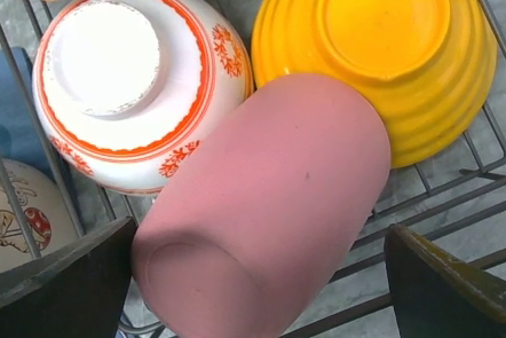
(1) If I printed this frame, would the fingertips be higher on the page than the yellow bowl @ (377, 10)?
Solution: No.
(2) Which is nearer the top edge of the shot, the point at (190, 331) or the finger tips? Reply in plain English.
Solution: The finger tips are closer to the top edge than the point at (190, 331).
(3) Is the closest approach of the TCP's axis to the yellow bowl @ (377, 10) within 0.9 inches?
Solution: No
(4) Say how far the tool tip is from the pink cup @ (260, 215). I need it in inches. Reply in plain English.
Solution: The separation between the fingertips and the pink cup @ (260, 215) measures 0.8 inches.
